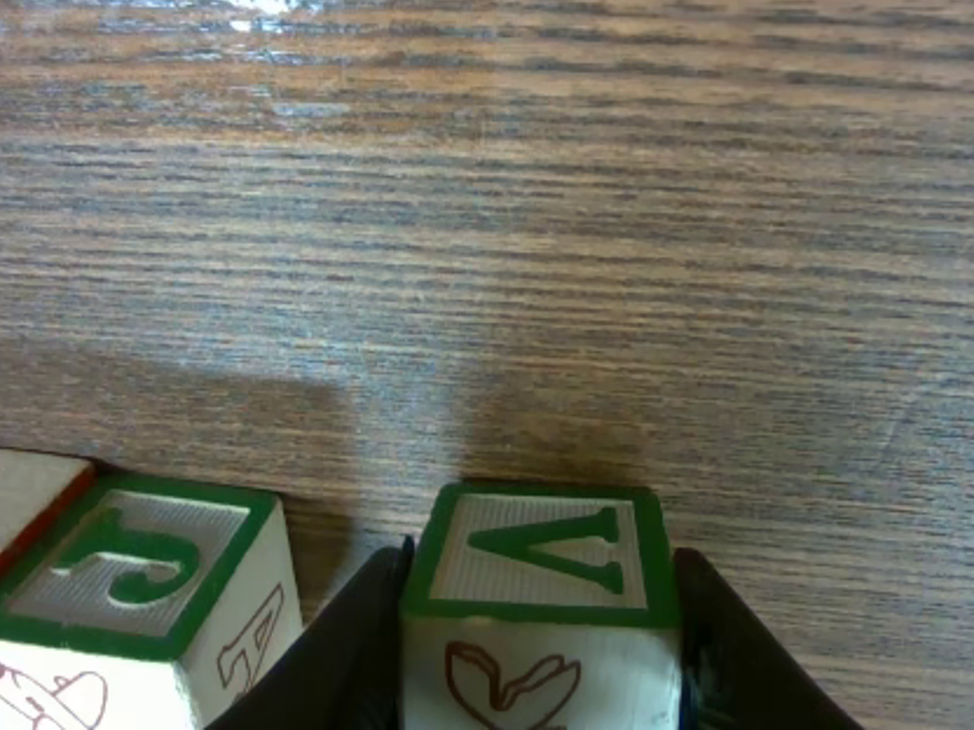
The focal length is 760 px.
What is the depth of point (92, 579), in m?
0.10
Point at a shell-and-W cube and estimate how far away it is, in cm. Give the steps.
Location: (539, 597)
Edge pixels: (401, 607), (677, 607)
Size in pixels = 677 - 401 = 276 px
Physical size ≈ 2.9 cm
Depth = focal length * physical size / size in pixels = 760 * 2.9 / 276 = 8.0 cm
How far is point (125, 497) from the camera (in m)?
0.11
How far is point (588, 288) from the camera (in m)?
0.09
